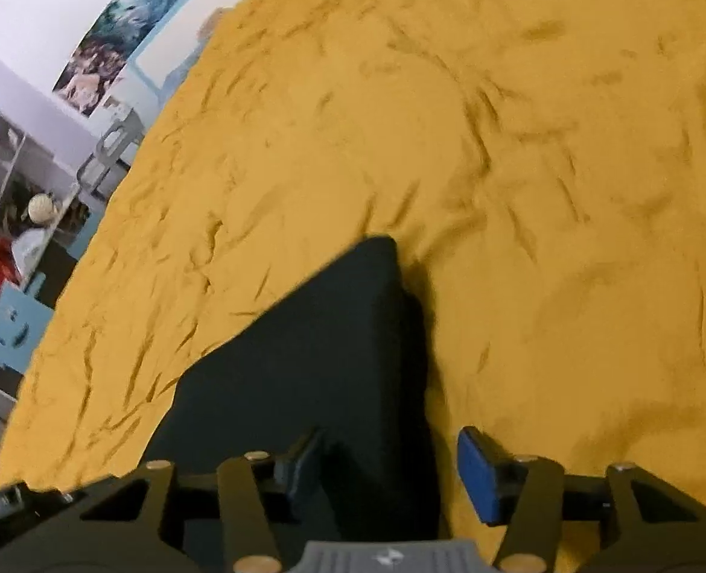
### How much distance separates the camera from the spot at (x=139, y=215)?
102 cm

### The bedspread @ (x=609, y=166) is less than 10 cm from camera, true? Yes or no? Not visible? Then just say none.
no

